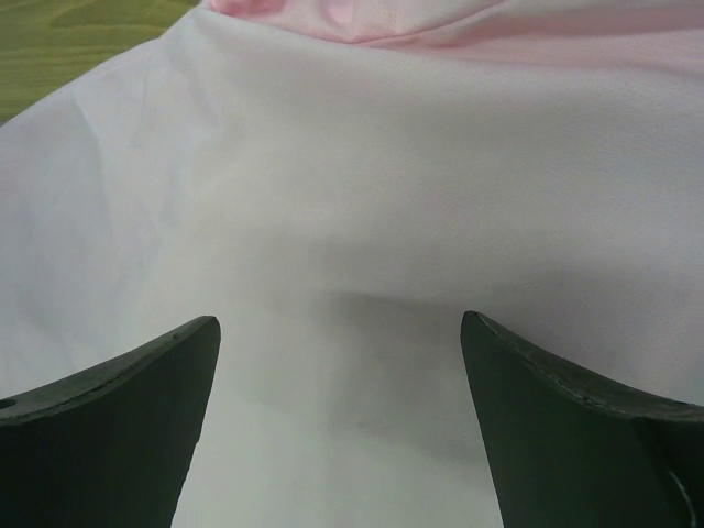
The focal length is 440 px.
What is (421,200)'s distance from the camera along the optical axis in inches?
6.46

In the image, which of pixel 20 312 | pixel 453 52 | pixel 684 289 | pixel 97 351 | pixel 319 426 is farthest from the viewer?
pixel 20 312

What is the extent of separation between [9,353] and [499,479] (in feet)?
1.21

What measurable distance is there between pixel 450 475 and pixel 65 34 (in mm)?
311

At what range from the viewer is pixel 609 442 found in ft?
0.21

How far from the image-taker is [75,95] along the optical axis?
25.3 centimetres

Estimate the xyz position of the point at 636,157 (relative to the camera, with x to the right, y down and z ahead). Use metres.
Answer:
(0.086, -0.033, 0.131)

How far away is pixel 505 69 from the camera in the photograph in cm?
14.5

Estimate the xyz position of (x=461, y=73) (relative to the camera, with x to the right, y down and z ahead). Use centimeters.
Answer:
(3.8, -6.8, 15.2)

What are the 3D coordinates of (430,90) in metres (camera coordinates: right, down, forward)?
(0.028, -0.064, 0.158)

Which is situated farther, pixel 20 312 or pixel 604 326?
pixel 20 312

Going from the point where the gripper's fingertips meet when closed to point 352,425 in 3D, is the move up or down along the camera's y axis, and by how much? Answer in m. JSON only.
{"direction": "down", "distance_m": 0.050}

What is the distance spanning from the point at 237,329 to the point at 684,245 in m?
0.18

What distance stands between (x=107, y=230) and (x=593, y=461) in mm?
267

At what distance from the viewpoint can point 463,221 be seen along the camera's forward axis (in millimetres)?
158

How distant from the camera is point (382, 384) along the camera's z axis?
18.1 centimetres

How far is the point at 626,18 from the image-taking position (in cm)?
12.8

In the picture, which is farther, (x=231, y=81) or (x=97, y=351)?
(x=97, y=351)

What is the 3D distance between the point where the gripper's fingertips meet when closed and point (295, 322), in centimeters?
5.4

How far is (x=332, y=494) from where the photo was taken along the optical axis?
0.20 metres

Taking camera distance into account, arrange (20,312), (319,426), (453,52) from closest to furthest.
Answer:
1. (453,52)
2. (319,426)
3. (20,312)

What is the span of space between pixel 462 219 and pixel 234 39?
0.435 feet

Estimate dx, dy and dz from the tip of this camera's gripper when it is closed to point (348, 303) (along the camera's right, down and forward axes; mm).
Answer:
(3, -4, 35)

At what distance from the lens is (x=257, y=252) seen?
20.4 cm

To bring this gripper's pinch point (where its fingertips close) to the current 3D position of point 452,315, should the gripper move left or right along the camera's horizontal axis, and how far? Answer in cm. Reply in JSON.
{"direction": "right", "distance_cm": 4.2}

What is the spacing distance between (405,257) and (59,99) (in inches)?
9.42

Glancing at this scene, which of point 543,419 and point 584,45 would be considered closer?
point 543,419
